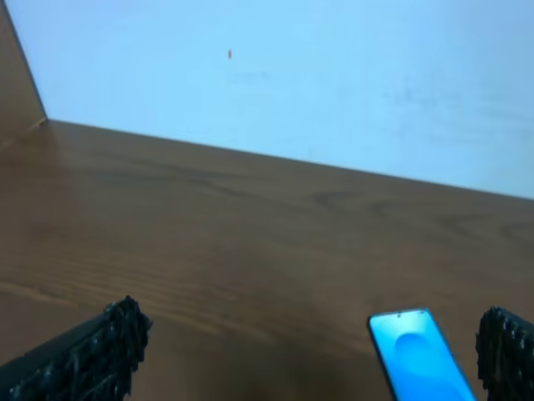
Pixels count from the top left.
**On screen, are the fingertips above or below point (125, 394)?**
above

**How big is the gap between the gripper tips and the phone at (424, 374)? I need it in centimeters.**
30.5 cm

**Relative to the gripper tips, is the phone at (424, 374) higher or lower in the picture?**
lower

